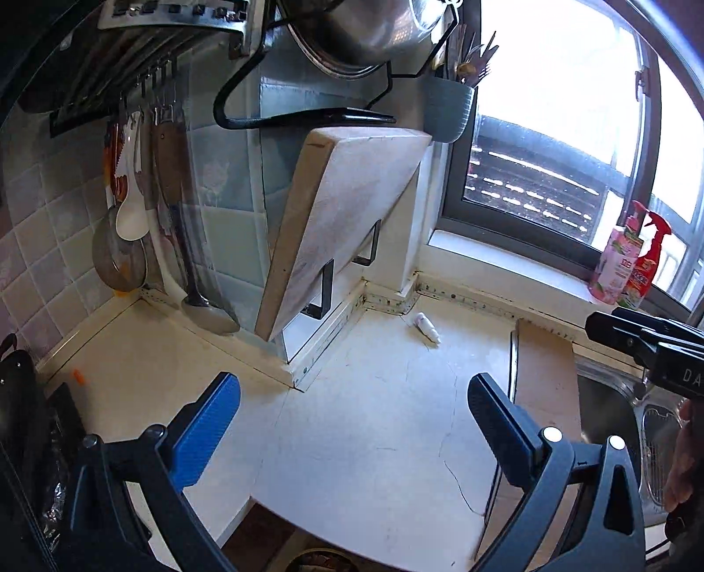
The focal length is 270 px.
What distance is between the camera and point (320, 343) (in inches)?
17.98

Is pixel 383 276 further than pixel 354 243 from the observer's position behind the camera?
Yes

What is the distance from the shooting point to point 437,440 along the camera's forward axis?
1.133 feet

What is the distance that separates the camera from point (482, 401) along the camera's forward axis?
0.091 metres

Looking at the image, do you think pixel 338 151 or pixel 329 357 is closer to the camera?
pixel 338 151

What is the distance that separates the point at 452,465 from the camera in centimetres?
31.1

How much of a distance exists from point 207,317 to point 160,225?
0.159m

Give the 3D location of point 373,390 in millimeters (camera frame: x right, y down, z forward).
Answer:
(37, 149, 415)

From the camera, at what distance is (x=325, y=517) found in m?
0.255

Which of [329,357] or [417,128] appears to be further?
[329,357]

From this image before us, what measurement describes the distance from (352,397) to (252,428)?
16.1 centimetres

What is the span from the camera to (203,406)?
0.264ft

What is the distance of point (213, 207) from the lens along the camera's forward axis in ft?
0.931

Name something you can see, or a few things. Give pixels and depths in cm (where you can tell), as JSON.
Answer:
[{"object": "counter", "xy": [361, 422], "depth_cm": 37.0}, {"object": "wall tiles", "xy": [39, 211]}]

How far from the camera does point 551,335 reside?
51.0 centimetres

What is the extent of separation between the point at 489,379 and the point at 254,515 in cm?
34.3

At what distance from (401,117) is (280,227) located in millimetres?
317

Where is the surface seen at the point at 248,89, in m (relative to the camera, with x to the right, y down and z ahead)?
(-0.091, -0.188, 0.179)
